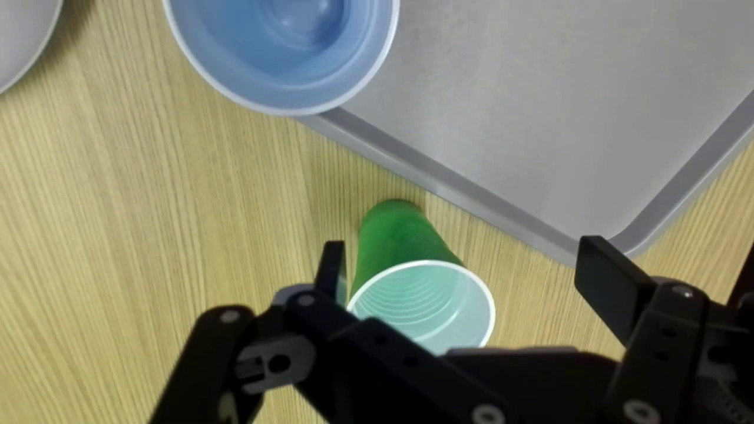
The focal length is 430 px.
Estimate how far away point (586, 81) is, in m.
0.320
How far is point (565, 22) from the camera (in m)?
0.300
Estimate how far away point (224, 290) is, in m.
0.372
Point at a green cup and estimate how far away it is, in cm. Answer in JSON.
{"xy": [414, 289], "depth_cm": 34.2}
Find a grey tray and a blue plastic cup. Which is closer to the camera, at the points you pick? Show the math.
Grey tray: pixel (558, 109), depth ≈ 32.8 cm
Blue plastic cup: pixel (289, 55), depth ≈ 27.3 cm
Comparison: 27.3 < 32.8
Closer: blue plastic cup
